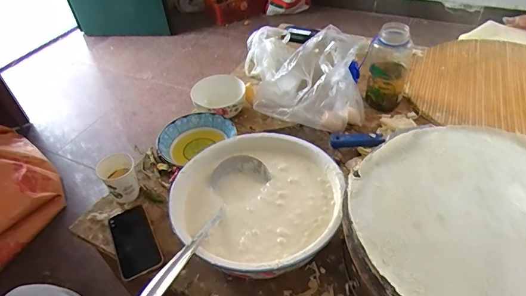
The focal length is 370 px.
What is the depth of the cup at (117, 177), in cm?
75.9
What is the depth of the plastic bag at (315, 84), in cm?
93.4
